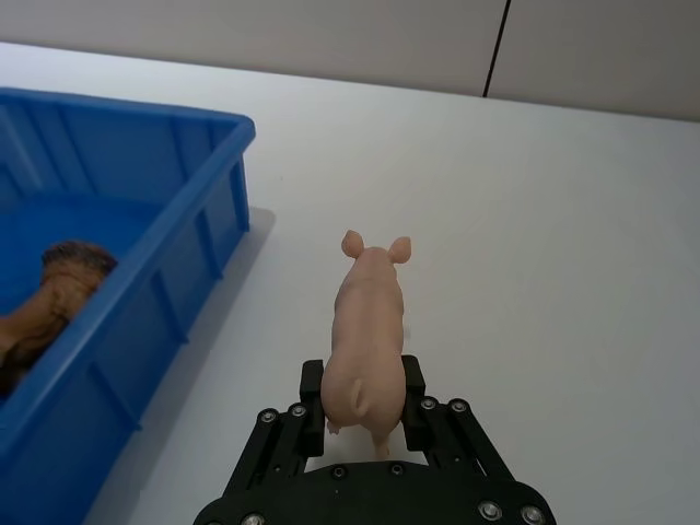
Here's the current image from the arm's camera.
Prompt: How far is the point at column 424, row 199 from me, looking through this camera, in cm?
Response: 33.1

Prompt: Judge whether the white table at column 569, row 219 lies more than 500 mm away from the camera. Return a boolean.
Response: false

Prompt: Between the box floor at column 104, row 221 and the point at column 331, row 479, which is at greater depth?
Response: box floor at column 104, row 221

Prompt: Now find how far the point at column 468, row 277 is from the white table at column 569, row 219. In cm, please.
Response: 11.0

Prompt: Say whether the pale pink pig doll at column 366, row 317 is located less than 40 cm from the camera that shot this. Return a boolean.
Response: true

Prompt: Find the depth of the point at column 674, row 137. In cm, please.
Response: 42.0

